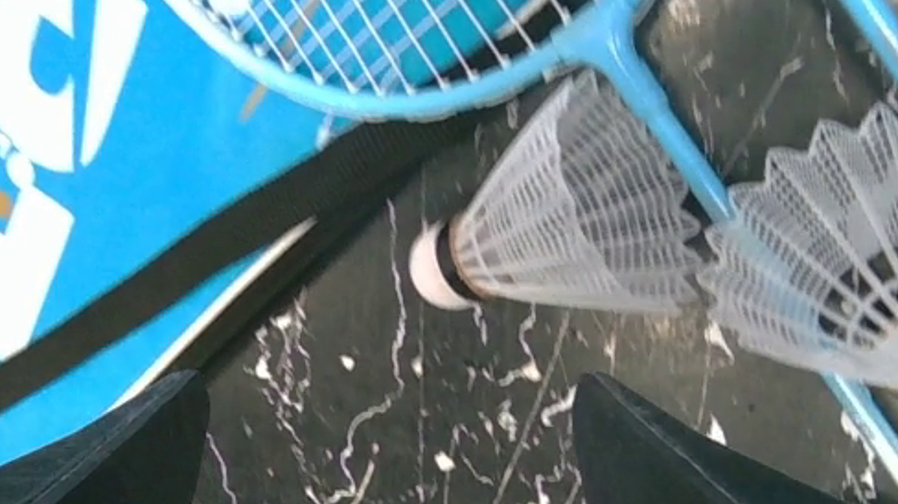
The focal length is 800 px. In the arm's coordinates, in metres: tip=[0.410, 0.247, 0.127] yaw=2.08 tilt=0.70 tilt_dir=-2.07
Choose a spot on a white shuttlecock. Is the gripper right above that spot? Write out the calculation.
White shuttlecock: pixel (571, 229)
Where the gripper would land: (502, 291)
Error right in the picture ~ 0.020 m
Error up in the picture ~ 0.021 m
Picture right, in the arm's axes = (cos(yaw), sin(yaw)) = (cos(2.08), sin(2.08)) = (-0.487, 0.873)
Picture up, in the arm's axes = (-sin(yaw), cos(yaw)) = (-0.873, -0.487)
Move = error right * picture right + error up * picture up = 0.020 * (-0.487, 0.873) + 0.021 * (-0.873, -0.487) = (-0.028, 0.007) m
New position = tip + move = (0.410, 0.247) + (-0.028, 0.007) = (0.382, 0.254) m
Length of the move = sqrt((-0.028)**2 + 0.007**2) = 0.029 m
Lined up (within 0.02 m)? 0.029 >= 0.02, so no
